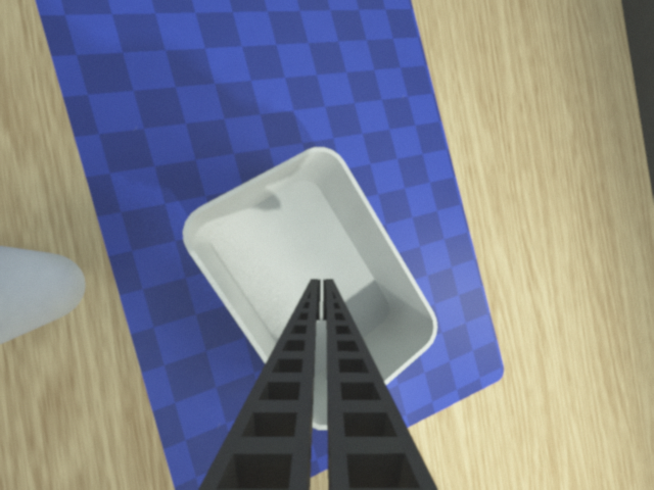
Is the distance from the camera to point (476, 428) greater than the distance to point (78, 255)? True or false?
True.
How far is the bin at (304, 248) from where the picture was taken?
23 cm.
Quick one: point (510, 160) or point (86, 115), which is farther out from the camera?
Point (510, 160).
I want to know how far point (155, 419) is from the camera.
20 cm.
Judging from the image, how far is the bin at (304, 248) from point (155, 419)?
18 cm.
For this image, is the camera closer to point (266, 380) or not, when compared with point (208, 48)? True or false?
True.
